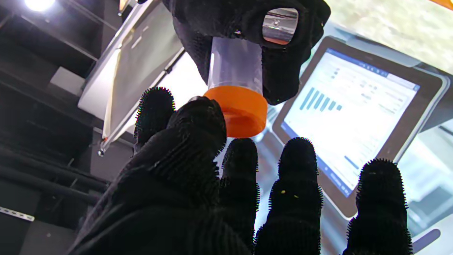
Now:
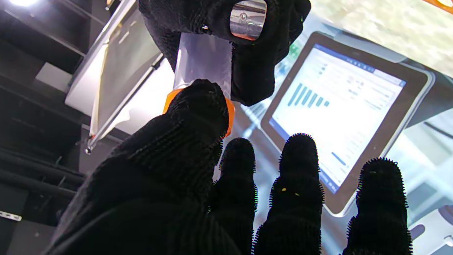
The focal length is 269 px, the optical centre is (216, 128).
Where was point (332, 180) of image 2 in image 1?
[345, 184]
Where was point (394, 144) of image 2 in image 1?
[408, 149]
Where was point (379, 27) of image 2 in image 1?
[393, 31]
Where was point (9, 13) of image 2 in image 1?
[25, 19]
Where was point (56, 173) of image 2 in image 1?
[68, 175]
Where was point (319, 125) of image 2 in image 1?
[331, 128]
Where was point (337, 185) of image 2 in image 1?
[350, 188]
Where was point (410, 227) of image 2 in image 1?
[424, 231]
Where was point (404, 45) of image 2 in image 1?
[418, 49]
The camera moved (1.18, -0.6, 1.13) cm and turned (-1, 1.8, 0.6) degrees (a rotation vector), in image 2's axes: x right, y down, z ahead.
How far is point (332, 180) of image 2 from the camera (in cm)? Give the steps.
In image 1: (345, 184)
Lens distortion: small
Without the rotation = (345, 184) rotated by (1, -1.8, -0.6) degrees = (335, 177)
Disparity in x = 335 - 332 = 3 px, too small to triangulate
Depth by eye: about 65.4 cm
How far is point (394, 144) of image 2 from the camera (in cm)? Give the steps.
In image 1: (408, 149)
Lens distortion: small
Without the rotation = (408, 149) rotated by (1, -1.8, -0.6) degrees = (395, 142)
Disparity in y = 142 - 144 = -2 px, too small to triangulate
Depth by eye: about 59.6 cm
